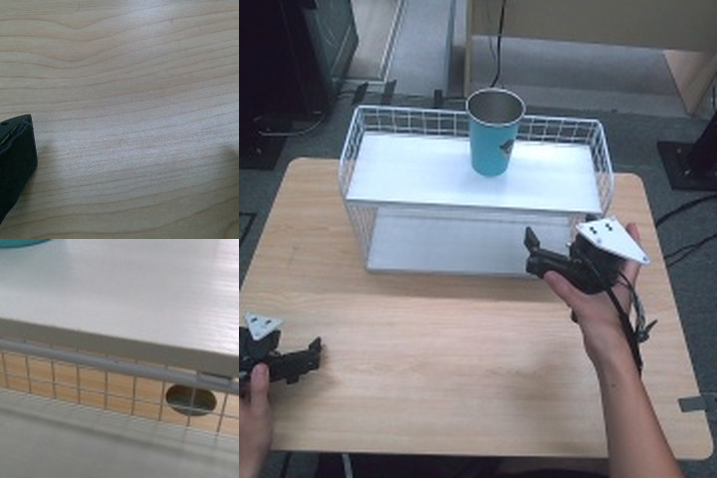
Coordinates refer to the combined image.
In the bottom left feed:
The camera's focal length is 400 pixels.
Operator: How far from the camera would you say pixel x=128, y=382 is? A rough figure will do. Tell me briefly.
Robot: I'd say 17 inches.
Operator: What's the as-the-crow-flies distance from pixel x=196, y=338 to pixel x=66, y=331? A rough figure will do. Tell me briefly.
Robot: I get 2 inches.
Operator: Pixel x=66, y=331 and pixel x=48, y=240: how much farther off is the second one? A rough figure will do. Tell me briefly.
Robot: I'd say 3 inches.
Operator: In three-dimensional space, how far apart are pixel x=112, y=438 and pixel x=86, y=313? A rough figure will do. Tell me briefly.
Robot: ~9 inches
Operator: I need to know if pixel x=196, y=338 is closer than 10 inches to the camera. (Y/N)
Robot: Y
